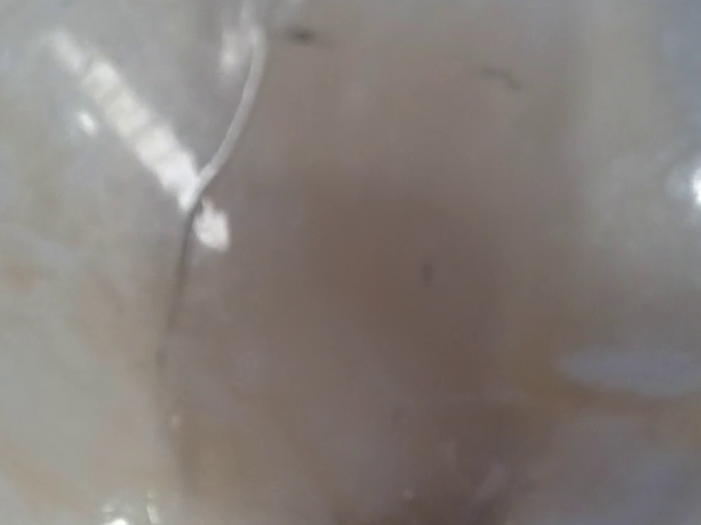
[request] I need the actual distance from the spot at (661, 226) to the spot at (376, 406), not the on-screen one. I need it in cm.
[reply] ~3.7 centimetres
[request] Between the spot at (17, 507) and the spot at (335, 404), what's the distance (cm)?
[reply] ~5.5 centimetres
[request] For this image, determine the depth of the spot at (17, 507). I need it in cm.
[reply] ~9.1 centimetres
[request] Measure how far the spot at (368, 351) and the spot at (633, 382) are from each other. I need it in cm.
[reply] ~3.1 centimetres
[request] What depth would a depth sensor at the camera report for the spot at (335, 404) (cm)?
[reply] ~7.6 centimetres
[request] camera to the spot at (633, 382) distance pls
I need it in cm.
[reply] ~7.1 centimetres
